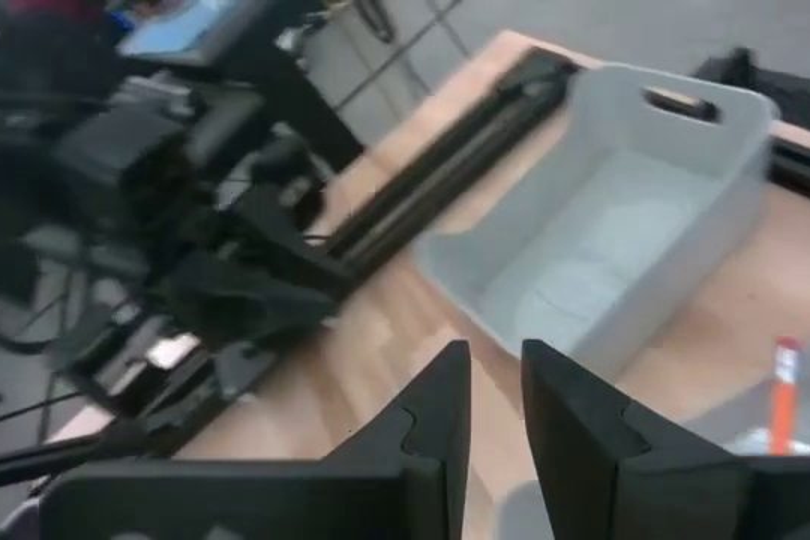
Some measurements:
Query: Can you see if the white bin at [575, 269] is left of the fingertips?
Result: No.
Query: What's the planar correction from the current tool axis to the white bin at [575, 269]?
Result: 8.0 cm right; 6.7 cm down.
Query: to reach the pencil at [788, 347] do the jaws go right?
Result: Yes.
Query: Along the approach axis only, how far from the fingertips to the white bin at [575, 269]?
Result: About 23.9 cm.
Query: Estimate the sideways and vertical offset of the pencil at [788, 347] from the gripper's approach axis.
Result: 13.7 cm right; 4.9 cm down.
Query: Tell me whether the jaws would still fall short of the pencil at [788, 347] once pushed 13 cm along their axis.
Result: No.
